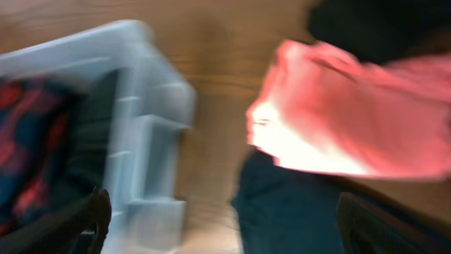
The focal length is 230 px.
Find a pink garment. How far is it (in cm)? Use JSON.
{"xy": [348, 118], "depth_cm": 20.9}
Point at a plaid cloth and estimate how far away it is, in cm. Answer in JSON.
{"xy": [38, 101], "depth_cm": 29.4}
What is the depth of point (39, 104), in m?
0.294
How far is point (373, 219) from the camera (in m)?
0.073
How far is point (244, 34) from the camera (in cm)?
32.9
